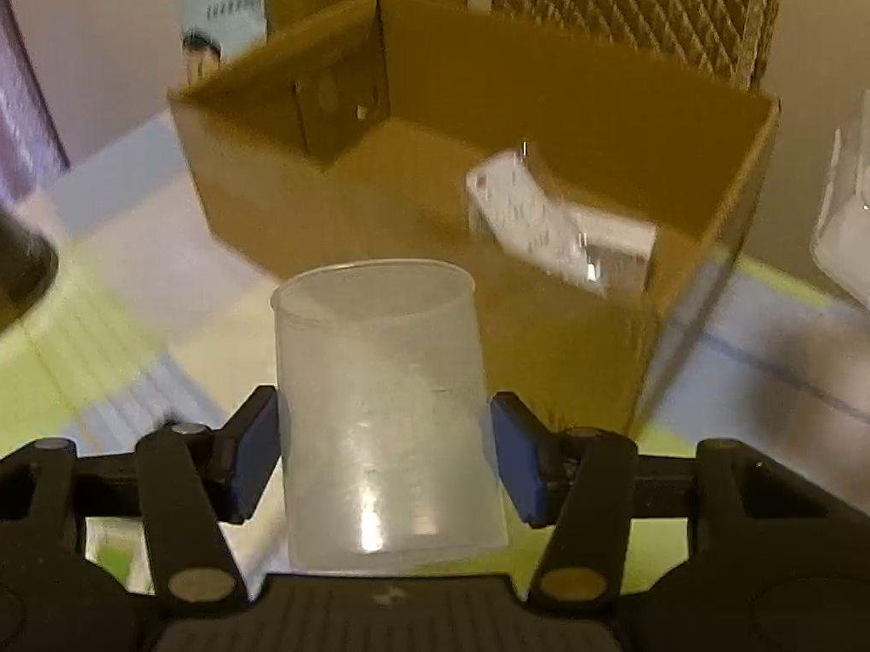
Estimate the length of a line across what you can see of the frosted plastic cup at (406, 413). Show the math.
Physical span ≈ 4.8 cm
Endpoints: (281, 427), (486, 405)
Span in pixels = √((486 - 281)² + (427 - 405)²) = 206 px
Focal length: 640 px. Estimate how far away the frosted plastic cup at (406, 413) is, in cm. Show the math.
Depth = focal length · physical span / span in pixels = 640 · 4.8 / 206 = 14.9 cm
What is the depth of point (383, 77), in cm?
54.9
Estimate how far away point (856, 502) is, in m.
0.257
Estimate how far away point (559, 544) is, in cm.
6.9
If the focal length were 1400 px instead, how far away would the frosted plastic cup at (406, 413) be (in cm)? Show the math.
Depth = focal length · physical span / span in pixels = 1400 · 4.8 / 206 = 32.6 cm
